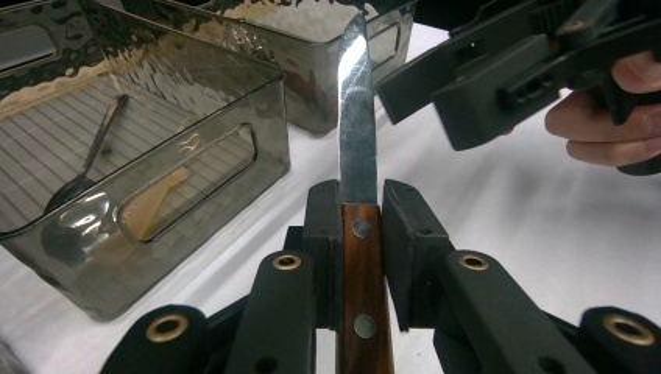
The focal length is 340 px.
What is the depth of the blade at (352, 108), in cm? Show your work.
True size ~ 1.2 cm
Endpoints: (339, 109), (373, 108)
Size in pixels = sqrt((373 - 339)**2 + (109 - 108)**2) = 34 px
Depth = focal length * true size / size in pixels = 340 * 1.2 / 34 = 12.0 cm
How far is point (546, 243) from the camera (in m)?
0.21
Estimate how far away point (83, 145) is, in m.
0.27
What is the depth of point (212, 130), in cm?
17.0
